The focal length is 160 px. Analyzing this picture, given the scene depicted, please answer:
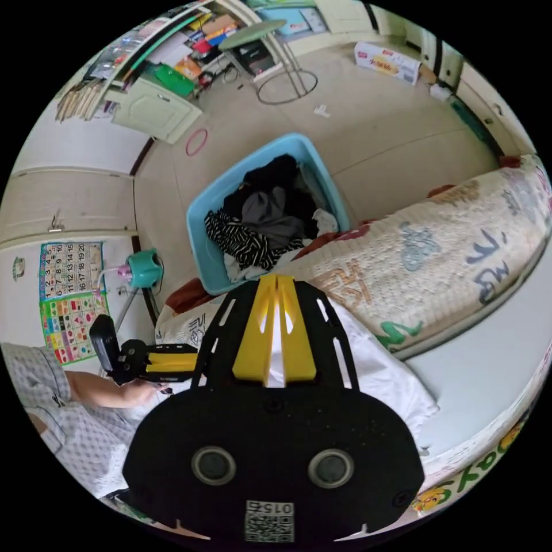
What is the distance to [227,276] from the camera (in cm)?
78.3

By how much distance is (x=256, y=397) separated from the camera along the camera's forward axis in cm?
4.7

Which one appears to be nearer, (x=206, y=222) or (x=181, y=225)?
(x=206, y=222)

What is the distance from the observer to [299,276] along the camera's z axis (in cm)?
28.7

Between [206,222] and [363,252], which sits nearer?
[363,252]

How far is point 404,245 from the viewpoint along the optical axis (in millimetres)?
224

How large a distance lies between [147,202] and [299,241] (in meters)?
2.028

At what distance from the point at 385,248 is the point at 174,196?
1746 mm

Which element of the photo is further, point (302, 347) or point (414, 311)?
point (414, 311)

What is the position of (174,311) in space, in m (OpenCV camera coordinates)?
(-0.466, 0.134, 0.639)

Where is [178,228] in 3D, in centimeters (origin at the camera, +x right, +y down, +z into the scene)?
(-88.8, -48.1, 124.7)

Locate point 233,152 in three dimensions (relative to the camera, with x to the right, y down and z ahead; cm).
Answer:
(-34.5, -100.9, 99.0)

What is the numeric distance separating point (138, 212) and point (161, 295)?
124.2 centimetres

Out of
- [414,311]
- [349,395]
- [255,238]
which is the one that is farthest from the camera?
[255,238]

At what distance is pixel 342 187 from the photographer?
0.708 meters

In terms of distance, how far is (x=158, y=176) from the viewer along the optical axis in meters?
1.353

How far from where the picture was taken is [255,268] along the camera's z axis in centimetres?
67.5

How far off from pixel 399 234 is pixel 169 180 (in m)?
1.990

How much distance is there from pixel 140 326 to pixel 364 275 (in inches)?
74.15

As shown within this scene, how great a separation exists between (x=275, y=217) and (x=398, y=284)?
54.1 cm

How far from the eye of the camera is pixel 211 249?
2.483 ft

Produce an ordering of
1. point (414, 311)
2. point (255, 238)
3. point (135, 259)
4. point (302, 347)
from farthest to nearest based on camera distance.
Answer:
point (135, 259) → point (255, 238) → point (414, 311) → point (302, 347)

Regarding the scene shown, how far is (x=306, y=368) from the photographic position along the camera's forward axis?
0.201 ft
